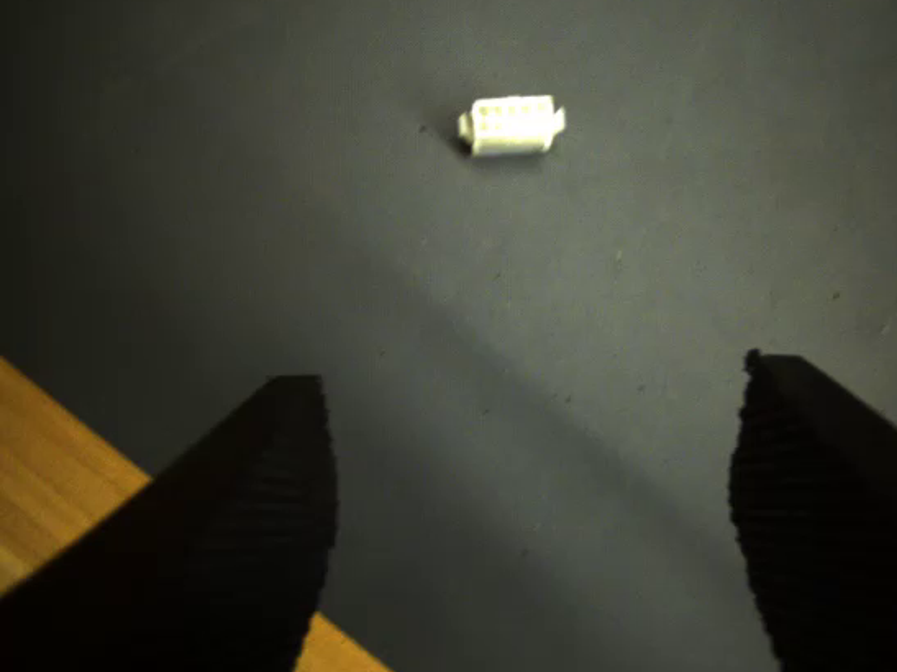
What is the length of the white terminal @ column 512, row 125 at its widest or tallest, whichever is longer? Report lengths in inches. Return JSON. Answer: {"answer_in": 1.1}
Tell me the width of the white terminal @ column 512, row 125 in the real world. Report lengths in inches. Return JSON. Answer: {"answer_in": 0.6}
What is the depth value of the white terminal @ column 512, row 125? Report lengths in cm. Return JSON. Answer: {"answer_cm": 26.3}
